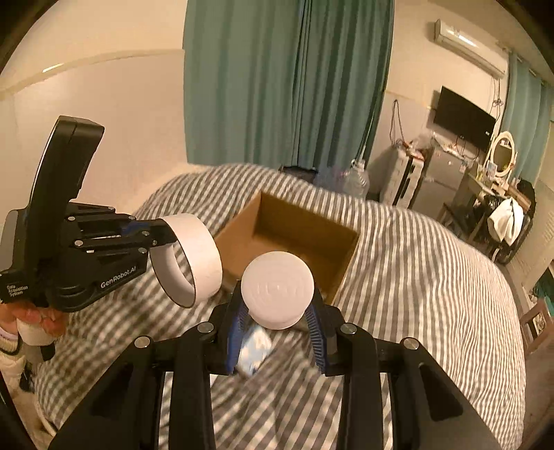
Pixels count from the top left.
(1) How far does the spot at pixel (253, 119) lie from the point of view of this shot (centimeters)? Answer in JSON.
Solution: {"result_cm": 147.5}
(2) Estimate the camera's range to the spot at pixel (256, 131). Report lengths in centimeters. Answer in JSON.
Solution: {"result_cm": 158.6}
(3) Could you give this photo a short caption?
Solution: Two black grippers hold white objects near an open box in a bedroom.
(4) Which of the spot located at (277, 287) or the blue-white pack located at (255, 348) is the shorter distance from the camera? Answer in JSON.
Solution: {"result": "spot located at (277, 287)"}
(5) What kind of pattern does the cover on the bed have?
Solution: Grey and white stripes
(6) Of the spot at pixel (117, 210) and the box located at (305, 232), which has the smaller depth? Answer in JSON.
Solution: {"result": "box located at (305, 232)"}
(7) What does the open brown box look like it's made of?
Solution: Cardboard
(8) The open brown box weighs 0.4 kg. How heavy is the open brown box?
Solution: The open brown box weighs 0.4 kg.
